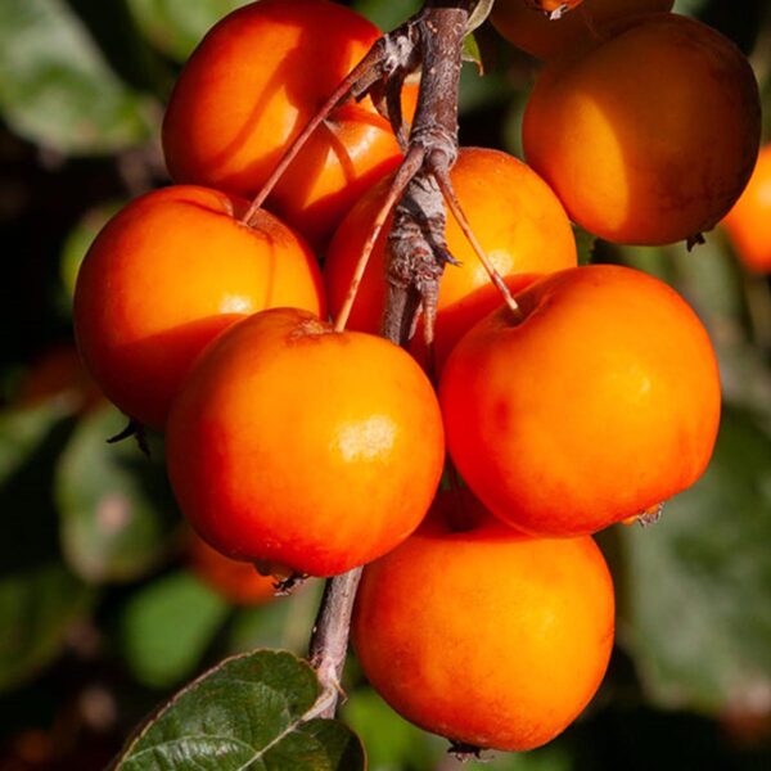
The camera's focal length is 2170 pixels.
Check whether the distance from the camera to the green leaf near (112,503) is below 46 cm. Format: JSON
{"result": true}
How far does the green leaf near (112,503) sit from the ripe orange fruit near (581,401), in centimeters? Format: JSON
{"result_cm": 16.6}
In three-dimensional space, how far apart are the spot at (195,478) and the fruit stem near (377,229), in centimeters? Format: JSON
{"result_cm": 3.1}
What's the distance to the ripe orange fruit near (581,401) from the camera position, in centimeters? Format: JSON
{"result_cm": 21.4}
